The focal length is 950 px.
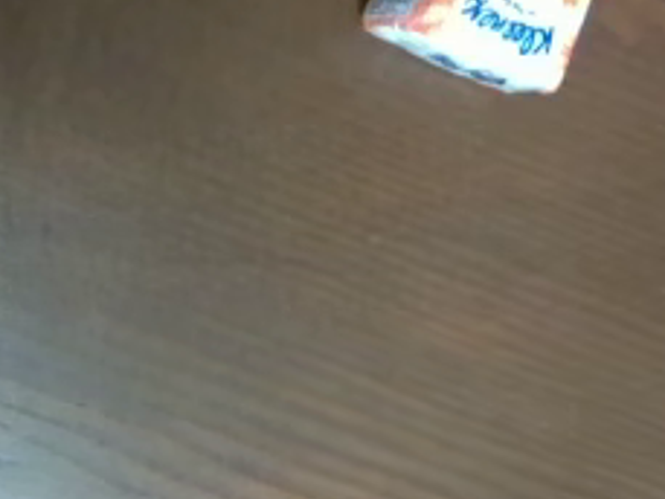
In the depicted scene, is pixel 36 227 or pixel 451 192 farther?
pixel 451 192

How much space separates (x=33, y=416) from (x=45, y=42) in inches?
4.31

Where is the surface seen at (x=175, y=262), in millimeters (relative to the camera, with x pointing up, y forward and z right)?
(-4, 279, -47)

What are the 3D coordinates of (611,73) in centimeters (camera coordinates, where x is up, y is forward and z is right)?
(5.5, 32.6, 8.5)

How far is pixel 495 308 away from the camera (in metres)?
0.32

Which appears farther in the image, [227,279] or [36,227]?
[227,279]

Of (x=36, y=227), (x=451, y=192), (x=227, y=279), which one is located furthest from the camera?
(x=451, y=192)

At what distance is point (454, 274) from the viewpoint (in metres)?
0.31

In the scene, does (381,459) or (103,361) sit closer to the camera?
(103,361)

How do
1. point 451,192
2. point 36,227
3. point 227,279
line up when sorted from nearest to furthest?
point 36,227 < point 227,279 < point 451,192

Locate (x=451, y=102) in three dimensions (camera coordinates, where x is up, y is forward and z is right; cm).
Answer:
(4.5, 30.7, 3.4)

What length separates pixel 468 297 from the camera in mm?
317

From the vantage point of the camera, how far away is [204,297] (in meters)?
0.28

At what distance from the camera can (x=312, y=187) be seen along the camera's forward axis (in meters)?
0.29

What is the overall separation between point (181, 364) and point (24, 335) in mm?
49

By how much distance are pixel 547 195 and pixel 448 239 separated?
0.117 ft

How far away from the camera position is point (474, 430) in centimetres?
32.3

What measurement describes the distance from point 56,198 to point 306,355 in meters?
0.09

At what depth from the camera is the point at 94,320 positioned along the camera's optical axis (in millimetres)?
272

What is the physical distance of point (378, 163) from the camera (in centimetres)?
30.0

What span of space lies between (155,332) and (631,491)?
0.578 feet

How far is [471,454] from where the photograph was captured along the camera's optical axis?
0.32m

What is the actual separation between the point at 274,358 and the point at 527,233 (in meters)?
0.09
